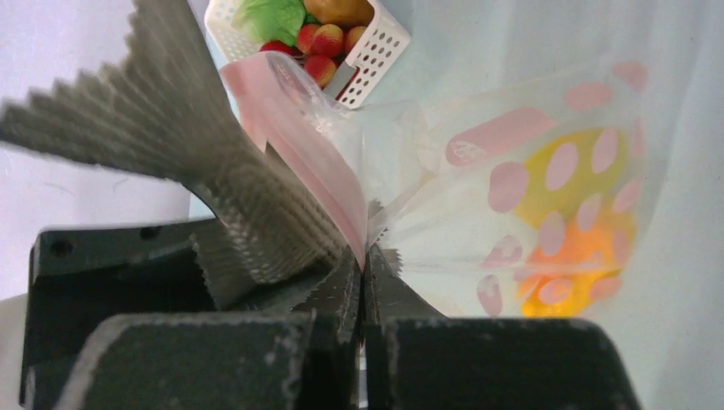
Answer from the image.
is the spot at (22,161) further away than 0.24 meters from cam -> yes
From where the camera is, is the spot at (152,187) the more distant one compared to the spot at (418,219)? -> yes
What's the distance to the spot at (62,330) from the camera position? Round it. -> 0.14 meters
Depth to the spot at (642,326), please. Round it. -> 0.31 meters
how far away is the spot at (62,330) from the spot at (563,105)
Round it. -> 0.38 meters
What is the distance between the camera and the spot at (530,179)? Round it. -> 0.33 meters
